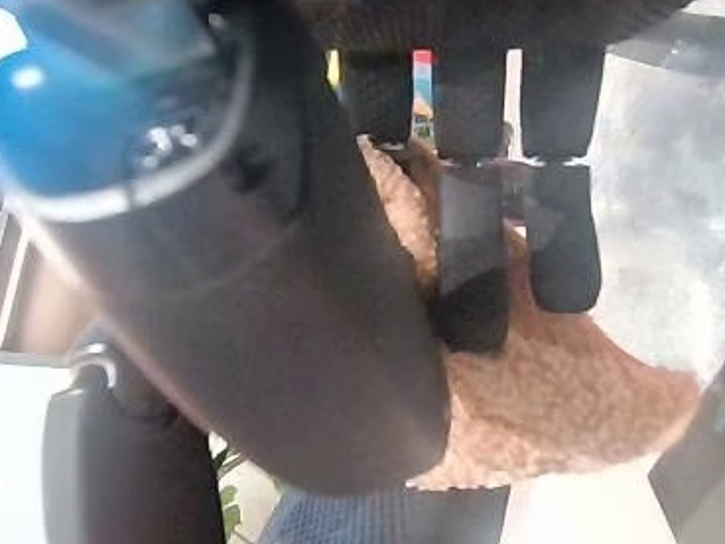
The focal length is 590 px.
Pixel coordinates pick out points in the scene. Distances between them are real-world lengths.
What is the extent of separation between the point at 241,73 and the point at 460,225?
6.2 cm

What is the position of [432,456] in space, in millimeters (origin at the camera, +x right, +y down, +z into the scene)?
(11, 29, 95)

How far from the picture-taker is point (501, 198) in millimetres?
104

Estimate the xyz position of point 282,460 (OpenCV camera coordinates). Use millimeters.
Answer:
(-10, 25, 83)

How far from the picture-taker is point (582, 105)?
3.96 inches

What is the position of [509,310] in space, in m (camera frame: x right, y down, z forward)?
(0.029, 0.008, 0.116)

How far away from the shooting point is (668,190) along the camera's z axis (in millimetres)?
776

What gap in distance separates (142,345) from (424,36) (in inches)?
1.86

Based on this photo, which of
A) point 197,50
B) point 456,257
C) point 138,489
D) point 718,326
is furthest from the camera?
point 718,326

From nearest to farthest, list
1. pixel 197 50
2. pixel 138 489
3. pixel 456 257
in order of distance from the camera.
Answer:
pixel 197 50 < pixel 456 257 < pixel 138 489

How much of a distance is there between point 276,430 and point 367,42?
0.05 meters

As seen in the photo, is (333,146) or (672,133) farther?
(672,133)

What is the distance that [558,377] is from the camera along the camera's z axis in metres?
0.11

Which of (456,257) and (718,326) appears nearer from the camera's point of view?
(456,257)

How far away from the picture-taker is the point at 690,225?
0.73 metres

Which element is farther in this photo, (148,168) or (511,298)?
(511,298)

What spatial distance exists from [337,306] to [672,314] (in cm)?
80.2

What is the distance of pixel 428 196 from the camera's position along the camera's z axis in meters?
0.12

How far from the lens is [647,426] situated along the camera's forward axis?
114mm

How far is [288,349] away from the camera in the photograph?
6.7 cm

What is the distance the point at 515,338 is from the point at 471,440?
0.02 meters

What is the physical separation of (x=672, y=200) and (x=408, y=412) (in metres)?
0.81

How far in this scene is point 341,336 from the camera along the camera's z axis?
0.226ft
